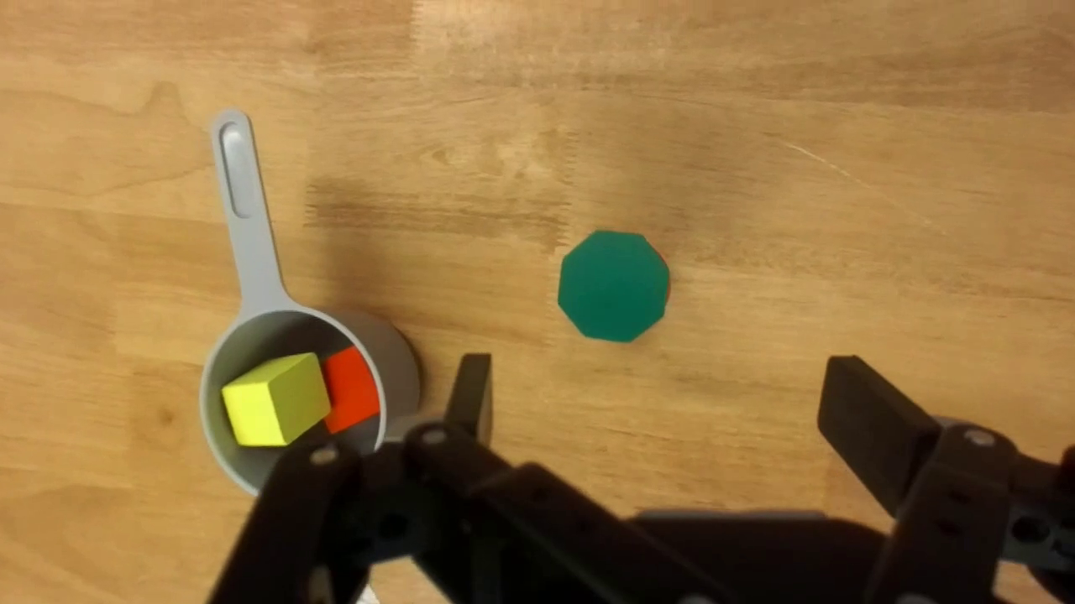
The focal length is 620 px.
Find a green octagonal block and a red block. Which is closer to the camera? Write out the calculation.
Green octagonal block: pixel (613, 288), depth ≈ 20.8 cm
Red block: pixel (353, 389), depth ≈ 28.2 cm
Depths: 20.8 < 28.2
Closer: green octagonal block
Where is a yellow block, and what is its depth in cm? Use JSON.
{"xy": [277, 403], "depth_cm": 25.9}
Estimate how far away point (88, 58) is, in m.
0.33
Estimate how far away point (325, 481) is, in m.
0.10
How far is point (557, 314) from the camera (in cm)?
29.6
